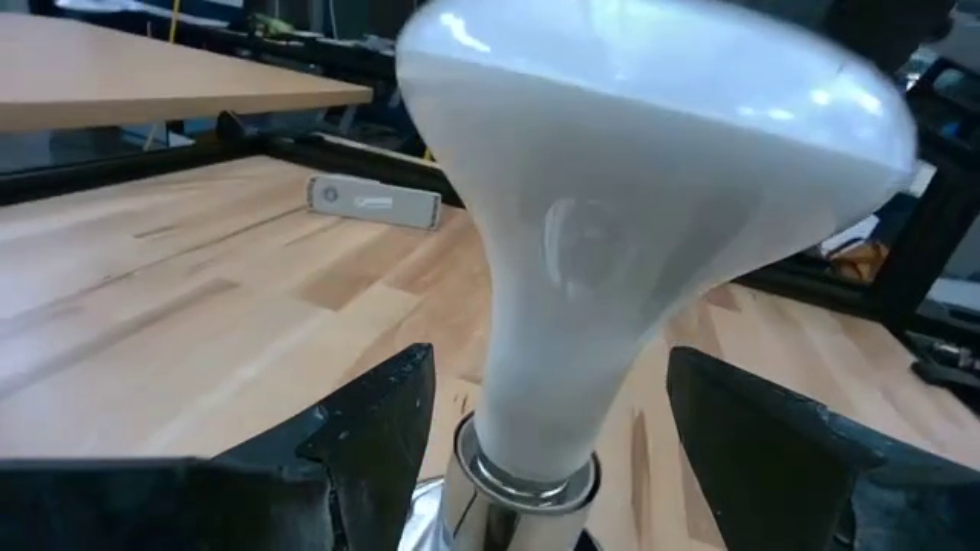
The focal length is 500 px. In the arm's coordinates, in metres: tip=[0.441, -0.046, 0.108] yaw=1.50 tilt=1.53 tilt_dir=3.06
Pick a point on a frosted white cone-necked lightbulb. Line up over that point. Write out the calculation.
Frosted white cone-necked lightbulb: pixel (723, 100)
Spot straight below the gripper: (531, 396)
Offset right in the image ≈ 0.007 m
Offset up in the image ≈ -0.026 m, after correcting for the viewing angle (in raw pixels, the point is above the landing spot)
Image right, in the arm's axes = (cos(yaw), sin(yaw)) = (cos(1.50), sin(1.50)) = (0.071, 0.997)
Image up, in the arm's axes = (-sin(yaw), cos(yaw)) = (-0.997, 0.071)
Move = offset right × image right + offset up × image up = 0.007 × (0.071, 0.997) + (-0.026) × (-0.997, 0.071) = (0.026, 0.005) m
New position = tip + move = (0.441, -0.046) + (0.026, 0.005) = (0.467, -0.041) m
Length of the move = √(0.026² + 0.005²) = 0.026 m
Lined up to begin with (within 0.02 m)? 0.026 ≥ 0.02, so no
